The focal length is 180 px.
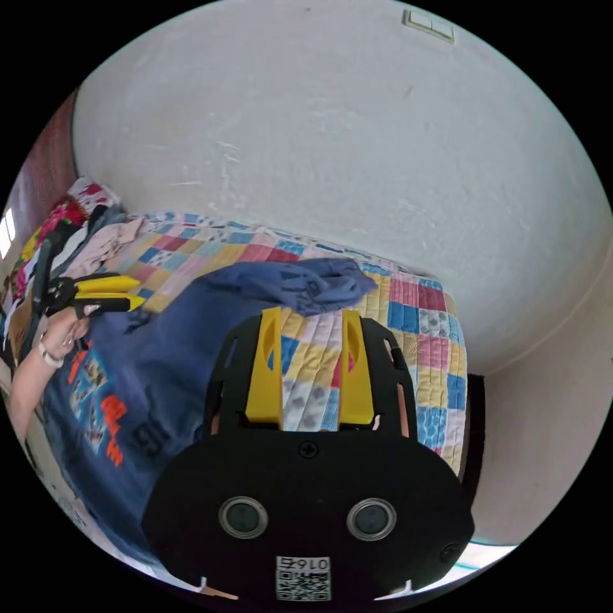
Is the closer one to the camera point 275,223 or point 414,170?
point 414,170

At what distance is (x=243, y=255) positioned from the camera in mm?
388

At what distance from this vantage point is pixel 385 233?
0.375 metres

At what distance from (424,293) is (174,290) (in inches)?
21.93

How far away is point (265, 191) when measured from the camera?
37.9 centimetres

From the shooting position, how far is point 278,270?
333 millimetres

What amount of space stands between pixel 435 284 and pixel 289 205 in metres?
0.406

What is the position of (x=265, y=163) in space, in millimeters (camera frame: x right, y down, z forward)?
(-98, -334, 321)

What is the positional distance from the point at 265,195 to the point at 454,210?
442mm

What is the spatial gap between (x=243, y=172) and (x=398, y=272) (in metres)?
0.450

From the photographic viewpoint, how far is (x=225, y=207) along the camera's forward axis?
1.456ft

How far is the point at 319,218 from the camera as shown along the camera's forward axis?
0.399 meters

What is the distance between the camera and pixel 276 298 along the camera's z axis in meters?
0.312

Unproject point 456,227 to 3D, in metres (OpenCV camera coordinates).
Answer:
(0.333, -0.187, 0.295)

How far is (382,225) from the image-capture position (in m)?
0.363

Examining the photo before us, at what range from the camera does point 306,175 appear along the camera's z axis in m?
0.324

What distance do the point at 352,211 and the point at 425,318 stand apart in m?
0.281

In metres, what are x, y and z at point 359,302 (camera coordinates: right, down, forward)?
(0.100, -0.016, 0.339)

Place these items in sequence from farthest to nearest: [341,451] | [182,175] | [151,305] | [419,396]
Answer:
[182,175]
[151,305]
[419,396]
[341,451]

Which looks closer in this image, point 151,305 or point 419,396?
point 419,396

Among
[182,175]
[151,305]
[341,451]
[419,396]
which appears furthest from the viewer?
[182,175]

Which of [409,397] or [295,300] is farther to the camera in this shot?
[295,300]

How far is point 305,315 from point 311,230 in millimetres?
243
